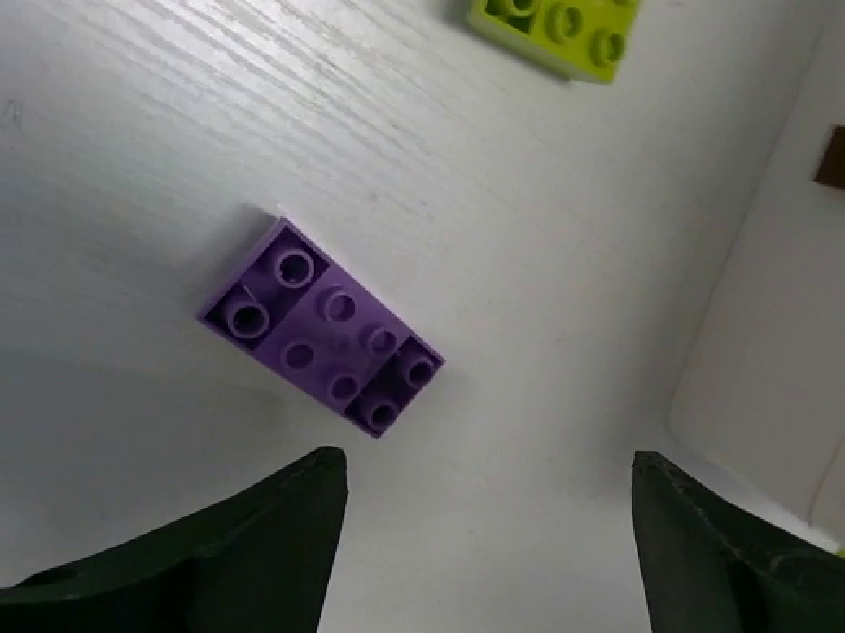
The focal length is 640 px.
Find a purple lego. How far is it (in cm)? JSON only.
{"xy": [295, 311], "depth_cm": 16.0}
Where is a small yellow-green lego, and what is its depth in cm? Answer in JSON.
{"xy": [573, 34], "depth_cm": 16.5}
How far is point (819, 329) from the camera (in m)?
0.232
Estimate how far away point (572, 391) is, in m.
0.256
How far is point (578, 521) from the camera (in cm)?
29.7
